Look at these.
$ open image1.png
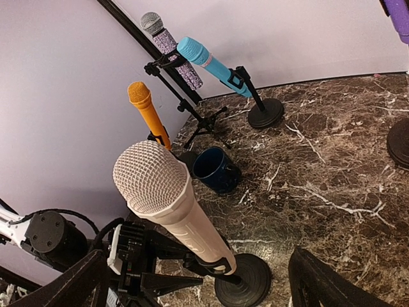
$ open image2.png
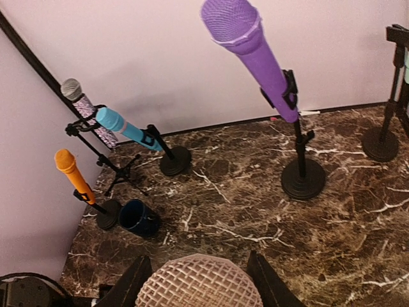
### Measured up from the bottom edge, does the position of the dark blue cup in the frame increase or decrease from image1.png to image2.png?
decrease

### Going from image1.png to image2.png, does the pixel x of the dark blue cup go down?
yes

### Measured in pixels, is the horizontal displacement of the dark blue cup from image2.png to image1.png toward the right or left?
right

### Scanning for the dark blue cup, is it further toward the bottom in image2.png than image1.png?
yes

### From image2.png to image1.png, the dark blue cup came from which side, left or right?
left

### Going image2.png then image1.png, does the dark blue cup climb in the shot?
yes

